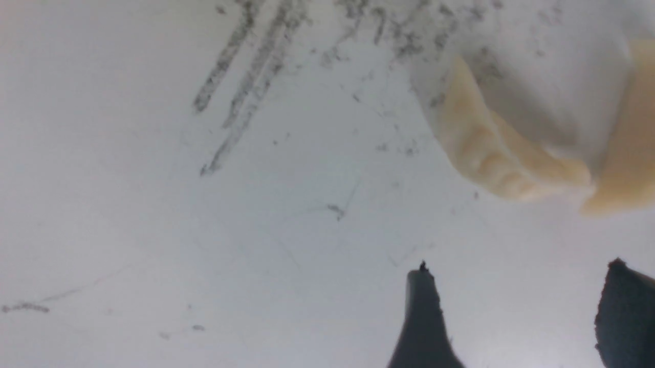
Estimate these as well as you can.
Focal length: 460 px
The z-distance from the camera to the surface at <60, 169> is 16.1 centimetres.
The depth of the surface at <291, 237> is 17.5 centimetres.
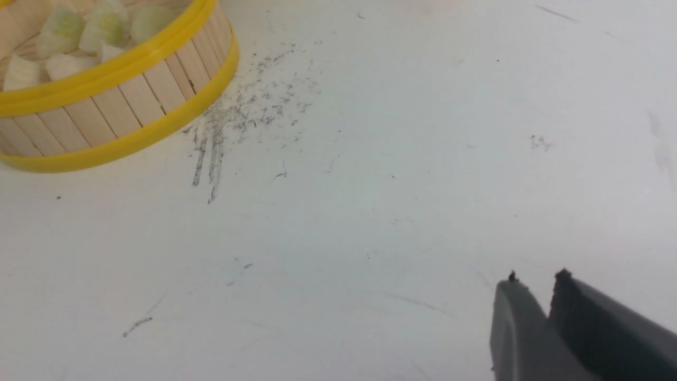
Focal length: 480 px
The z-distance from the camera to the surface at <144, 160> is 35.8 centimetres.
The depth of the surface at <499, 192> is 27.1 centimetres.
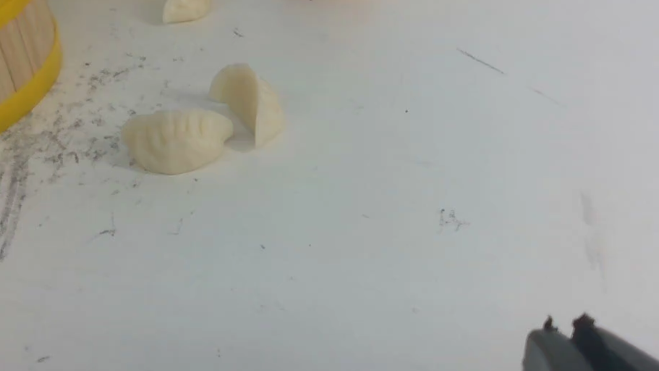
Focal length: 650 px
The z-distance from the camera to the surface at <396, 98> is 39.7 centimetres.
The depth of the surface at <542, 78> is 41.6 centimetres.
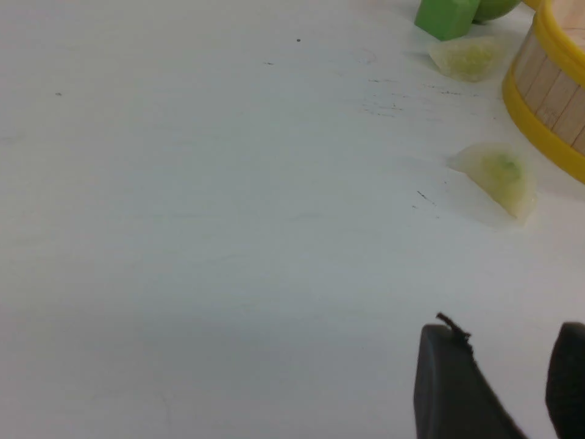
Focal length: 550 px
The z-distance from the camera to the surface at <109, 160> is 29.4 centimetres.
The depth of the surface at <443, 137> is 36.9 centimetres.
